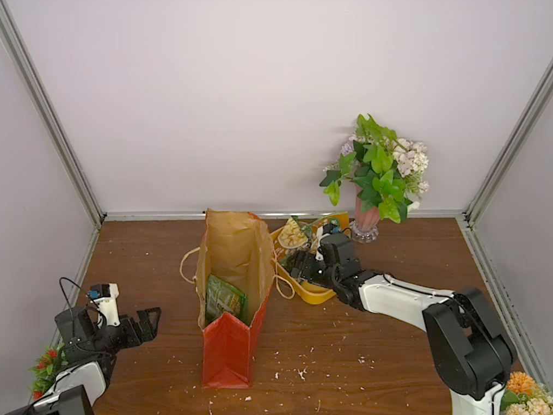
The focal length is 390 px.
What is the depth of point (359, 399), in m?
0.876
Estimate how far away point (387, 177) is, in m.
0.857
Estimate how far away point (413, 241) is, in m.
1.180
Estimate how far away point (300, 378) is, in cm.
90.5
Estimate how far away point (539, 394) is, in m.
0.749
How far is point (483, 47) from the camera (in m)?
1.126
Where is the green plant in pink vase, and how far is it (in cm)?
(385, 169), 90.3 cm
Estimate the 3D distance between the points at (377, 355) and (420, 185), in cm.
43.0
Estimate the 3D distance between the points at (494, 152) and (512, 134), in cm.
7.4
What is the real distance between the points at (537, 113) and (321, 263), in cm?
65.2
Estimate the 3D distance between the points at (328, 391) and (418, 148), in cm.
62.1
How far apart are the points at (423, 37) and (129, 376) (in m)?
1.289
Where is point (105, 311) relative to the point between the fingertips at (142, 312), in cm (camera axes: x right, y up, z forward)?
-4.4, 1.7, -10.2
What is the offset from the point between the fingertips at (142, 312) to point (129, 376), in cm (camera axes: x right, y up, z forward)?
-3.4, -15.2, 1.3
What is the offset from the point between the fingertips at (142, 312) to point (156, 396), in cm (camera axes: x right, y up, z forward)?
4.1, -18.3, -3.1
